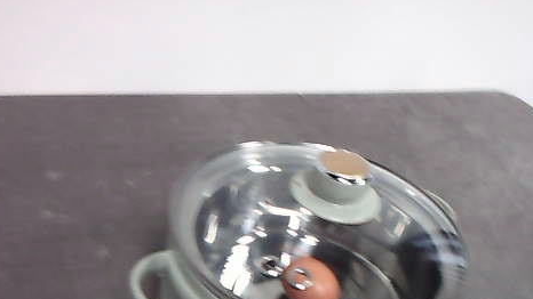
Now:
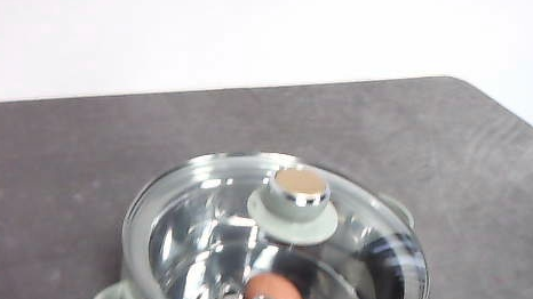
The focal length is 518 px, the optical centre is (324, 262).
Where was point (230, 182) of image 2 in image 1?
[276, 169]
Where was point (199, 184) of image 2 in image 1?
[246, 167]
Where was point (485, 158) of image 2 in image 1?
[532, 169]
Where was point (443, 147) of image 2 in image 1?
[488, 157]
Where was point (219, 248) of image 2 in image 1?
[261, 234]
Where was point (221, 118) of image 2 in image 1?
[269, 119]
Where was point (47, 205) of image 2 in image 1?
[101, 189]
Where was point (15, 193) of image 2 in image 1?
[72, 176]
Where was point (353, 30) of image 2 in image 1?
[404, 40]
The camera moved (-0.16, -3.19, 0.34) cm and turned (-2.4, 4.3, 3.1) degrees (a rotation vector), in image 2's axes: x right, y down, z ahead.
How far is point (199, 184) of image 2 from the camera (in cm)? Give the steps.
Same point in image 1: (246, 167)
Lens distortion: small
Without the rotation = (246, 167) rotated by (2.4, -4.3, -3.1) degrees = (199, 148)
Disparity in y = 148 - 184 = -36 px
Pixels from centre = 148 - 262 = -114 px
Depth = (focal length × move down - pixels from centre × move ahead) / disparity = (518 × (-3.19) - (-114) × 0.34) / (-36) = (-1652.42 - (-38.76)) / (-36) = -1613.66 / (-36) = 44.8 cm
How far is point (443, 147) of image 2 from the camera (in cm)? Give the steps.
Same point in image 1: (488, 157)
Lens distortion: small
Without the rotation = (488, 157) rotated by (2.4, -4.3, -3.1) degrees = (441, 129)
Disparity in y = 129 - 147 = -18 px
Pixels from centre = 129 - 262 = -133 px
Depth = (focal length × move down - pixels from centre × move ahead) / disparity = (518 × (-3.19) - (-133) × 0.34) / (-18) = (-1652.42 - (-45.22)) / (-18) = -1607.2 / (-18) = 89.3 cm
